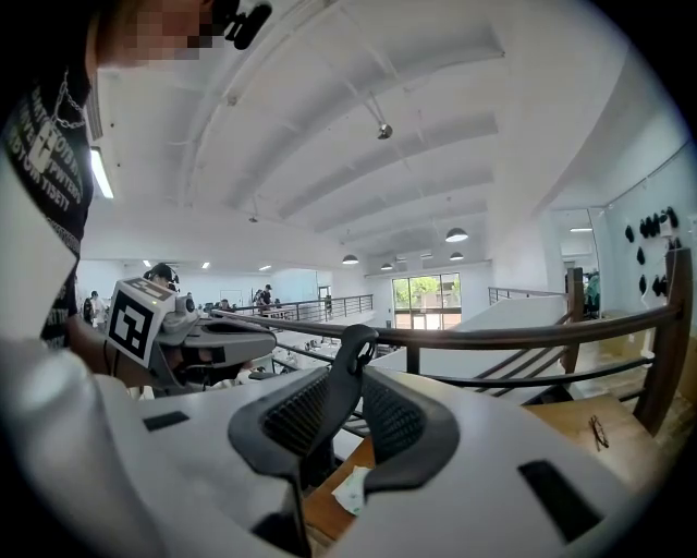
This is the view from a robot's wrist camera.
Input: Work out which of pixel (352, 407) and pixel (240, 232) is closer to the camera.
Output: pixel (352, 407)
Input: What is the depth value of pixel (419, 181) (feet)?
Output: approximately 10.8 feet
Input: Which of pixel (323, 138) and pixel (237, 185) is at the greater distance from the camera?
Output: pixel (237, 185)
